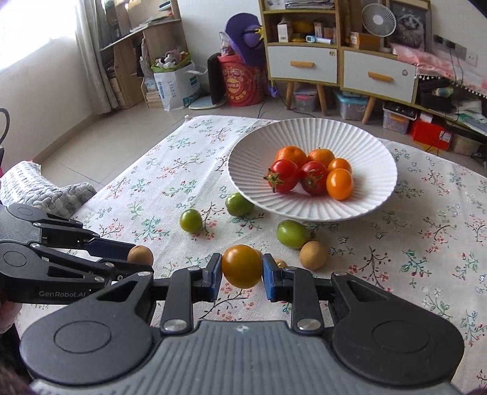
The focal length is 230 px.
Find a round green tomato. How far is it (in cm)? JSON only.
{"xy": [291, 233], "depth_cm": 20.9}
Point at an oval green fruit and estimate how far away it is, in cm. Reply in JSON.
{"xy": [190, 220], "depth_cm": 24.7}
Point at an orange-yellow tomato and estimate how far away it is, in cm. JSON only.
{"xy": [338, 180], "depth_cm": 21.5}
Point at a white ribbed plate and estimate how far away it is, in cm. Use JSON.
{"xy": [374, 169], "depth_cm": 24.0}
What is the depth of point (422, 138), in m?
0.830
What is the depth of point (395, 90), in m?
0.770
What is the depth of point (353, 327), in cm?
5.1
